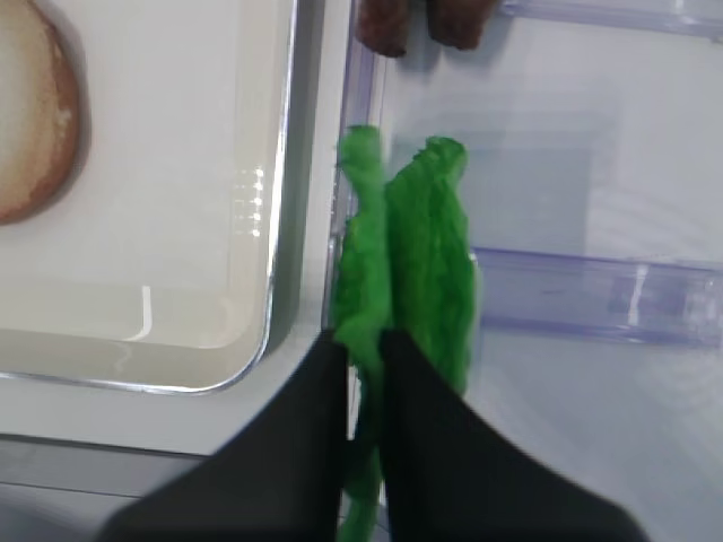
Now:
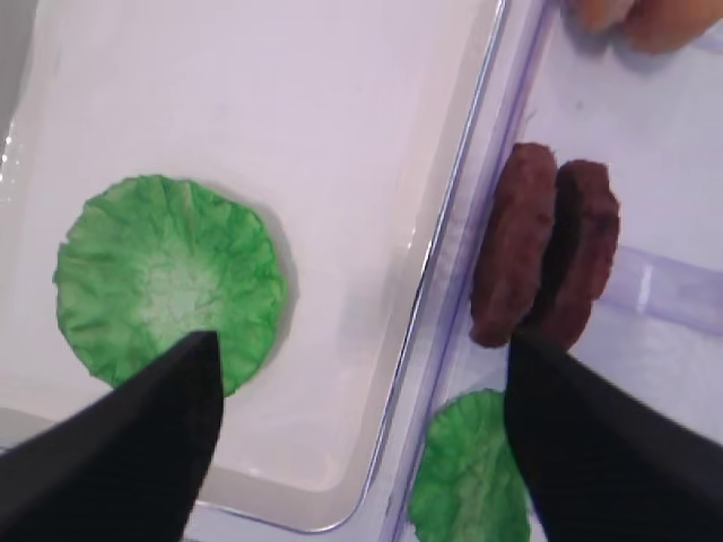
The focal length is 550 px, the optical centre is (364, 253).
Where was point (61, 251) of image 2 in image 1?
out of view
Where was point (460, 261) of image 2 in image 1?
out of view
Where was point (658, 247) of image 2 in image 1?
out of view
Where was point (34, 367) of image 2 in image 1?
out of view
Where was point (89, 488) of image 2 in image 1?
on the gripper
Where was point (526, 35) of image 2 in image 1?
out of view
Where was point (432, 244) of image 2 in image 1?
out of view
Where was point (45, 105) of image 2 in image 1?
out of view
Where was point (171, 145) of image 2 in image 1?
out of view
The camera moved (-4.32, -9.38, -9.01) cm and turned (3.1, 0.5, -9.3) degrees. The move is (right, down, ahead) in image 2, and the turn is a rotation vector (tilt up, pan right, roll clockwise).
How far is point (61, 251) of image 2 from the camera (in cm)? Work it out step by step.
Same point in image 1: out of view, so can't triangulate
Depth ≈ 28.7 cm
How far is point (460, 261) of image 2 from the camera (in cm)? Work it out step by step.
Same point in image 1: out of view, so can't triangulate
Depth ≈ 31.4 cm
